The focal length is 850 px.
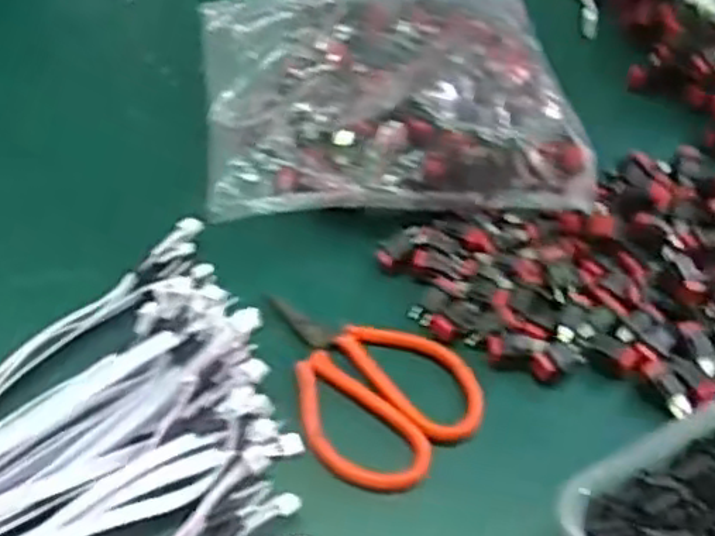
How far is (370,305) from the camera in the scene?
42.8 cm

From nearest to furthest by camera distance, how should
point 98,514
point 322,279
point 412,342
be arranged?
point 98,514, point 412,342, point 322,279

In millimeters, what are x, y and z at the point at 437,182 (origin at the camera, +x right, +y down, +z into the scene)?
(41, -44, 440)

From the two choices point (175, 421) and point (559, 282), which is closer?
point (175, 421)

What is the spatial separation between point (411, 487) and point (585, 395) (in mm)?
97

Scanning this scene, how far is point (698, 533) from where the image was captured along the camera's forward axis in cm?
32.4

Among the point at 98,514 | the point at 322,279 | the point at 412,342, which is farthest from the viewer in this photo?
the point at 322,279

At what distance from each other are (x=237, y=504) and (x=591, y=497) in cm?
13.9

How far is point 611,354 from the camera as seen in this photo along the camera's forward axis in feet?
1.299

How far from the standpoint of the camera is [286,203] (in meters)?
0.411

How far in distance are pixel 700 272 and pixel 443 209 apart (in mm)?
126

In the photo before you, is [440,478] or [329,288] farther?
[329,288]

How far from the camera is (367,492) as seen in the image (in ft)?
1.161

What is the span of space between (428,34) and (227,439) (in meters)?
0.247

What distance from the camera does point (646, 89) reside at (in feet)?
1.702

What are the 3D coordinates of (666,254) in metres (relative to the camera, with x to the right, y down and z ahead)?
(0.150, -0.006, 0.422)

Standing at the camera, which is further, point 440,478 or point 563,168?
point 563,168

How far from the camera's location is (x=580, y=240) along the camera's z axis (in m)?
0.435

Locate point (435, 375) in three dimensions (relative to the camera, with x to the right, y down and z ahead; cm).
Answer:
(3.5, 4.9, 38.8)

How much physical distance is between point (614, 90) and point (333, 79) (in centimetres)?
18.7

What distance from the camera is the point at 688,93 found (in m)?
0.503

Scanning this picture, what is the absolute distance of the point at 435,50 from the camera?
460 millimetres

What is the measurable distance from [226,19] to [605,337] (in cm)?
29.5
